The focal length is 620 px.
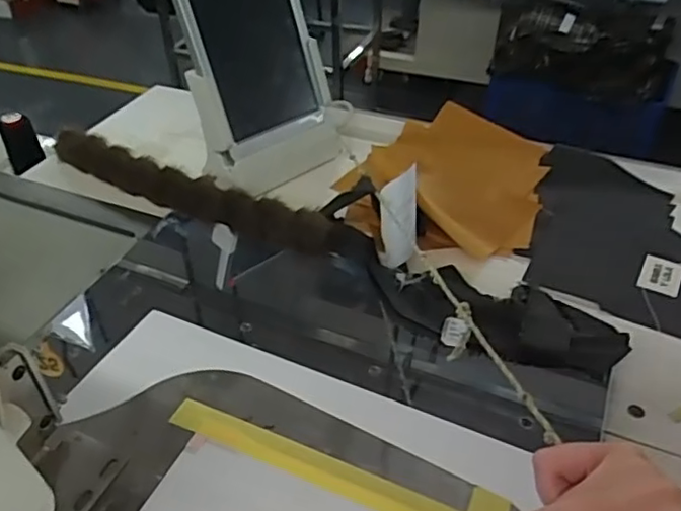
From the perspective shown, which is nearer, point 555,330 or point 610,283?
point 555,330

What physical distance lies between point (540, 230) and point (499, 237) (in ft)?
0.151

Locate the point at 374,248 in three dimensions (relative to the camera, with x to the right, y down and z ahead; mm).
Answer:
(34, -6, 640)

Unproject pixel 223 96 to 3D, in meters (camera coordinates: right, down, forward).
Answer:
(-0.128, -0.172, 0.679)

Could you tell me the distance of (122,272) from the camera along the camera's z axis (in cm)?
59.2

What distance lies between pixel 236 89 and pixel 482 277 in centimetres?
33.1

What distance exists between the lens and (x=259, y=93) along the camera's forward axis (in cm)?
71.0

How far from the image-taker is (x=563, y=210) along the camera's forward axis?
70.1cm

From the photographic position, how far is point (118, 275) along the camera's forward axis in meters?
0.587

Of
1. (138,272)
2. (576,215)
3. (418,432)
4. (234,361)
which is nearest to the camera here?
(418,432)

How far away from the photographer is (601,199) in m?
0.730

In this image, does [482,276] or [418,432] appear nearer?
[418,432]

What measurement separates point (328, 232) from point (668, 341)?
32.4cm

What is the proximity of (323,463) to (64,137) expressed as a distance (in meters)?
0.569

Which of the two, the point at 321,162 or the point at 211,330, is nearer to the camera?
the point at 211,330

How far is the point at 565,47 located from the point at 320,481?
2.297m

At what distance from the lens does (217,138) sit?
69.8cm

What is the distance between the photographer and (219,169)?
2.421 feet

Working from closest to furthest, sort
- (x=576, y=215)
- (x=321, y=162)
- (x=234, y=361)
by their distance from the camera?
1. (x=234, y=361)
2. (x=576, y=215)
3. (x=321, y=162)

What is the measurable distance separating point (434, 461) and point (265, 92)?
458mm

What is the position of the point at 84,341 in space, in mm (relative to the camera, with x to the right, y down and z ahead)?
(-219, 73, 513)

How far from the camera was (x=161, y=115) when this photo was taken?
0.886 m

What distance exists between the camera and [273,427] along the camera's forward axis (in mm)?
453
